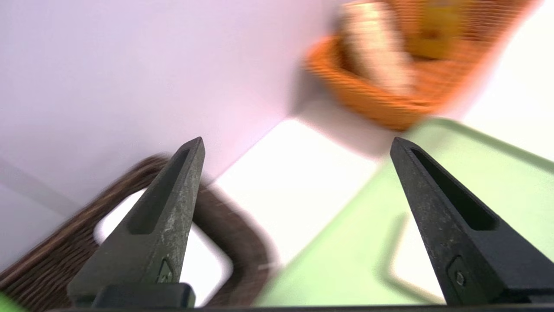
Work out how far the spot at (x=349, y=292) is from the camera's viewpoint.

28.1 cm.

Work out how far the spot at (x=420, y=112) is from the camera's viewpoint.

31.3 cm.

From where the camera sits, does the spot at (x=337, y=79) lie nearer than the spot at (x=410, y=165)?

Nope.

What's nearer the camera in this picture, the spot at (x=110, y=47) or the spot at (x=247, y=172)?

The spot at (x=110, y=47).

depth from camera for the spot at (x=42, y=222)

27.2 cm.

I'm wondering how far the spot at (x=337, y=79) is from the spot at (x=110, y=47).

25.8 cm.

